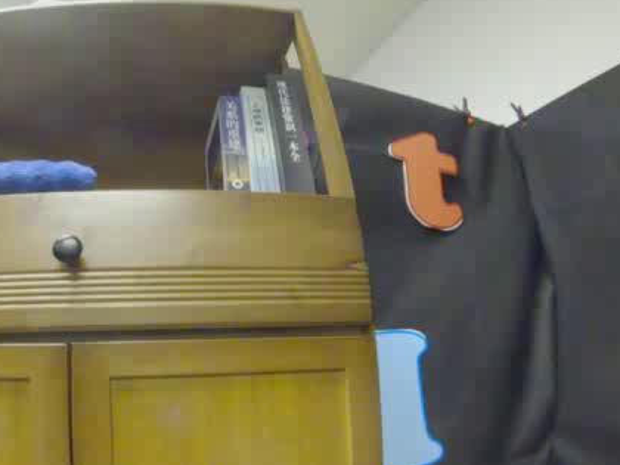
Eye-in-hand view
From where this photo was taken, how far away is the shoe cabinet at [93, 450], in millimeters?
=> 308 mm.
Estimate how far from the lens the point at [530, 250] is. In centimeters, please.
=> 112.2 cm.
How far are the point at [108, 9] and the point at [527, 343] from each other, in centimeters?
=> 110.6 cm.
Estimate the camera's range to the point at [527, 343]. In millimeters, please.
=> 999 mm.
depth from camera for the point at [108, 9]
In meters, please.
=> 0.610 m.
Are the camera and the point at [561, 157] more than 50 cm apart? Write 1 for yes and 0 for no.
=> 1
